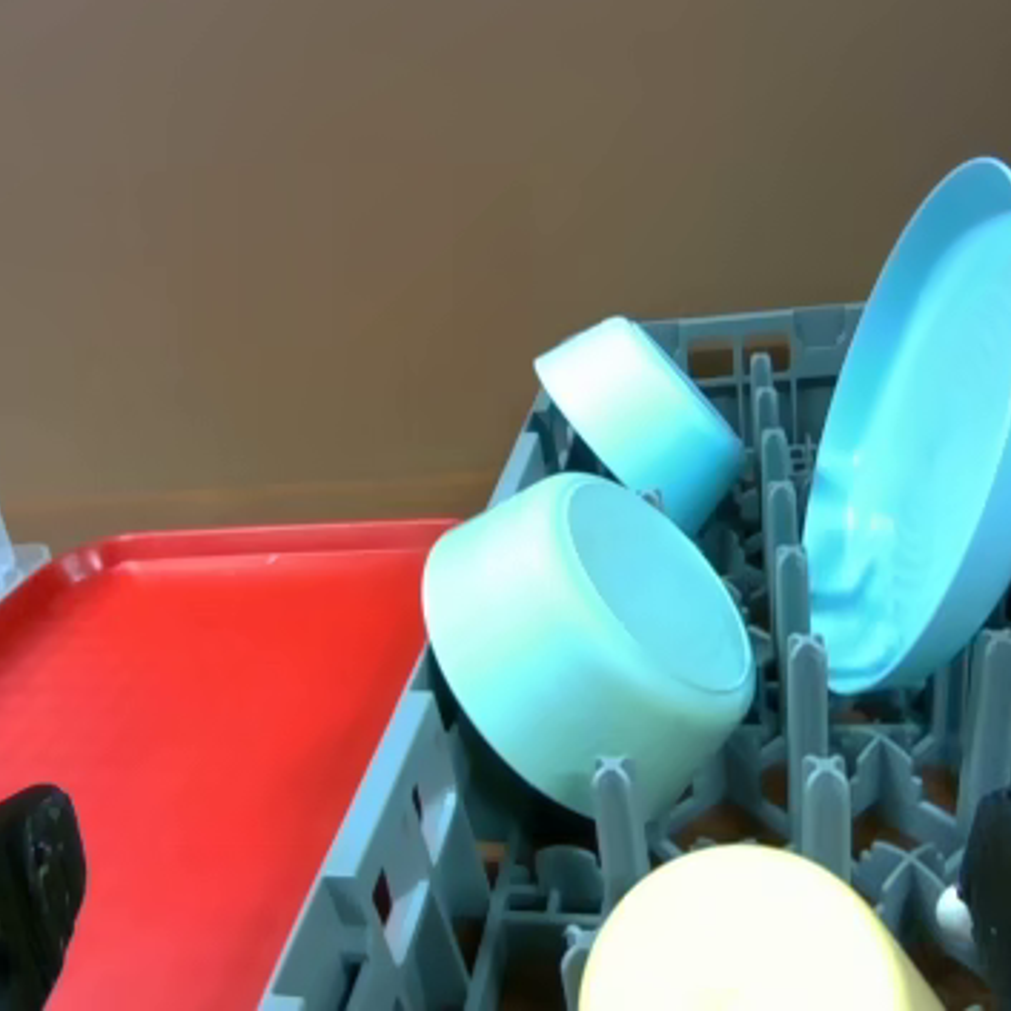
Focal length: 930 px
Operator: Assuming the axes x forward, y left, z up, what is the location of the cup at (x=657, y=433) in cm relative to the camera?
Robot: 41.2, -5.9, 2.6
